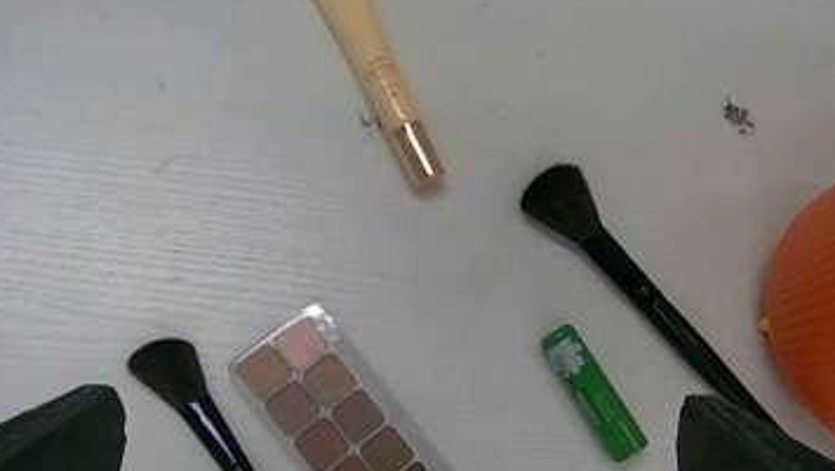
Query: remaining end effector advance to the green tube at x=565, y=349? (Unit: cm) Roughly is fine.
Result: 17
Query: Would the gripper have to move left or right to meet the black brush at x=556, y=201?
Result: right
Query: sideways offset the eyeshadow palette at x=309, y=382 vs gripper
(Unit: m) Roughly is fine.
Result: 0.05 to the left
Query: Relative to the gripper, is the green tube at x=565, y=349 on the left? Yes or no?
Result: no
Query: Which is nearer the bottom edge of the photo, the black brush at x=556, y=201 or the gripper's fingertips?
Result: the gripper's fingertips
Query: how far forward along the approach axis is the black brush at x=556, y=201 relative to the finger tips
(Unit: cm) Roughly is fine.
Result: 24
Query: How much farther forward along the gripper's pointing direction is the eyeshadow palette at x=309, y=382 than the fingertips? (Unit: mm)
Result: 155
